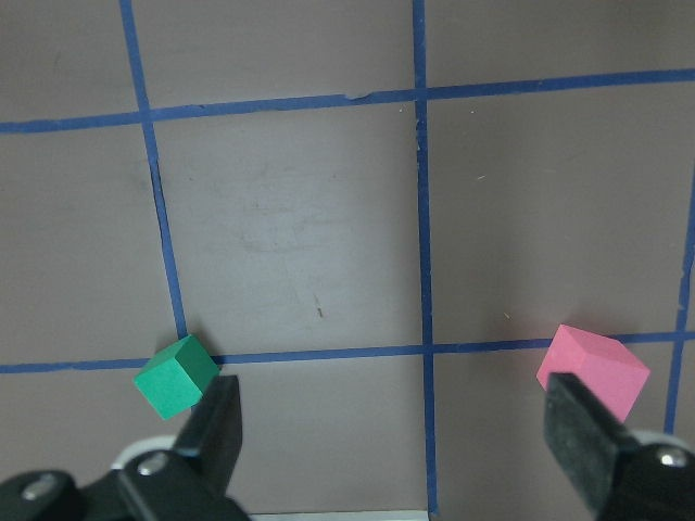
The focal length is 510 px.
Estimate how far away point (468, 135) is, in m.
0.438
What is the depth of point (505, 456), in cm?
52.5
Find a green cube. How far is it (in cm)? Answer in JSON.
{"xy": [172, 380], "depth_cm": 45.2}
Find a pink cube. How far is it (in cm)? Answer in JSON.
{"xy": [602, 363], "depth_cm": 42.6}
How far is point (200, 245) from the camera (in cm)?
47.3
